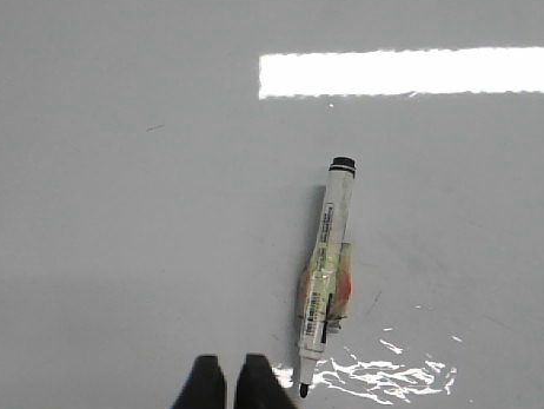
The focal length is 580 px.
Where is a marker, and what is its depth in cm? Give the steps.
Location: (326, 255)
Opposite edges: (302, 396), (342, 157)
Apparent size = √((342 − 302)² + (396 − 157)²) = 242 px
Actual size ≈ 13.6 cm
Distance from the camera = focal length × actual size / apparent size = 580 × 13.6 / 242 = 32.6 cm
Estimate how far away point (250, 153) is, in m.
0.362
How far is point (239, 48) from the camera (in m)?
0.374
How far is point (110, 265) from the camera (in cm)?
34.7
